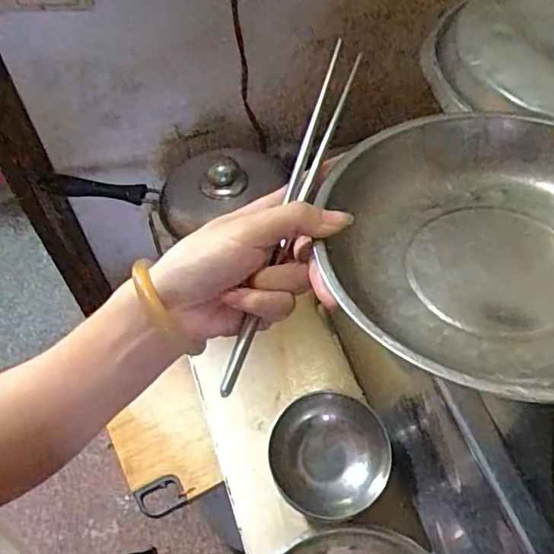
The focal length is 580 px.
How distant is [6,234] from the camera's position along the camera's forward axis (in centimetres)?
150.1

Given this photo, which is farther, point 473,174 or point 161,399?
point 161,399

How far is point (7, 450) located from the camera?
14.21 inches

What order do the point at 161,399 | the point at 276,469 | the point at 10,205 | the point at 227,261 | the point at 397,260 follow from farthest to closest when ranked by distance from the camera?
the point at 10,205 → the point at 161,399 → the point at 276,469 → the point at 397,260 → the point at 227,261

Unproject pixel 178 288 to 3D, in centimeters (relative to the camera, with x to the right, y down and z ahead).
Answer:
(-5.2, 0.6, 30.8)

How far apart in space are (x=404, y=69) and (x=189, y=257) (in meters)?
0.59

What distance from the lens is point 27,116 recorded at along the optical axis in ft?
2.08

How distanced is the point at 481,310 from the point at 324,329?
1.186ft

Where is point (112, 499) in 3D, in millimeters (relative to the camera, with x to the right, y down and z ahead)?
(-360, 486, 1267)

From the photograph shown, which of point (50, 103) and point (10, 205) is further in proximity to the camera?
point (10, 205)

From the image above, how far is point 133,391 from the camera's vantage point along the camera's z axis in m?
0.35

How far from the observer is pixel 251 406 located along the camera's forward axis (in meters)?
0.64

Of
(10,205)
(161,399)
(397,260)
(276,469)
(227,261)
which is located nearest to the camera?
(227,261)

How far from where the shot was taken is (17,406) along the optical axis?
35.5cm

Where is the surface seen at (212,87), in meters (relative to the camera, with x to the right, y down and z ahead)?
(-0.079, -0.233, 0.712)

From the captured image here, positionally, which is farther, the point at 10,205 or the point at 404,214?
the point at 10,205

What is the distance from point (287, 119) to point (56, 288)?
0.98 m

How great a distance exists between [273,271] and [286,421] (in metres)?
0.28

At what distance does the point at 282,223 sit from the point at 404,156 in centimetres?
12.3

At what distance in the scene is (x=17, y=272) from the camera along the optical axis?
151.2cm

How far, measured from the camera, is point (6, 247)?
1.50 m

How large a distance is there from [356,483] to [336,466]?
0.084ft

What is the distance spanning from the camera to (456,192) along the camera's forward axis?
376mm
